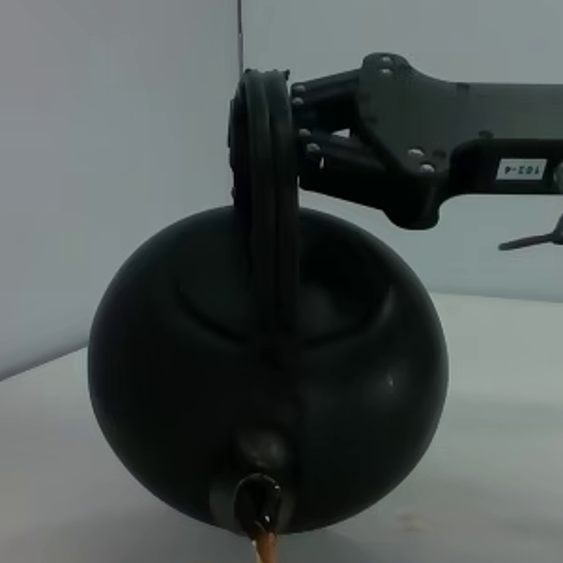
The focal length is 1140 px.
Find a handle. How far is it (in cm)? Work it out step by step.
Location: (259, 169)
Endpoints: (260, 71), (272, 336)
Apparent size = sqrt((272 - 260)**2 + (336 - 71)**2) = 265 px
Actual size ~ 8.4 cm
Distance = focal length * actual size / apparent size = 1140 * 8.4 / 265 = 36.1 cm
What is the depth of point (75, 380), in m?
0.692
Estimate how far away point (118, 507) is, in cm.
49.5
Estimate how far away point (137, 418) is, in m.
0.365
